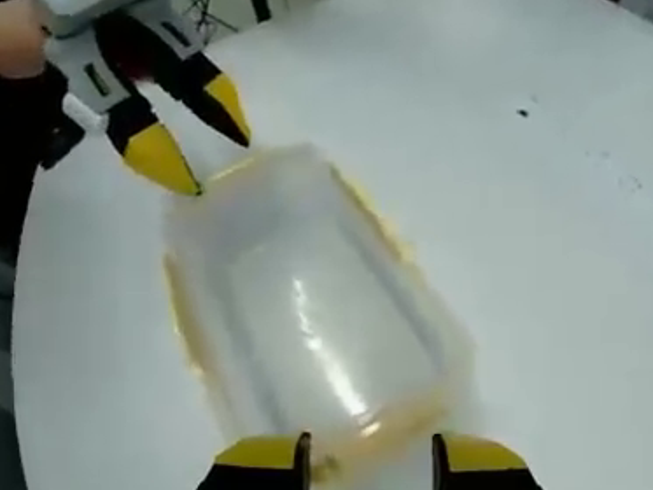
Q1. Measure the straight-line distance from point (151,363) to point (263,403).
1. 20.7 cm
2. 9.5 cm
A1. 2. 9.5 cm

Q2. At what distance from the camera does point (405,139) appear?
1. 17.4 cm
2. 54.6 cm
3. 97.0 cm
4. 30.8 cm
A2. 4. 30.8 cm

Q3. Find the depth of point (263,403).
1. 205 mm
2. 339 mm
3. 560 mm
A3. 1. 205 mm

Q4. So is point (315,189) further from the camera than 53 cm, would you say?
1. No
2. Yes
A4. 1. No

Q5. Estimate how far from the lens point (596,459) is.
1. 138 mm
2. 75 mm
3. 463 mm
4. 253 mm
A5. 1. 138 mm

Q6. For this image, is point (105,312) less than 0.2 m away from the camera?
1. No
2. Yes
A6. 1. No

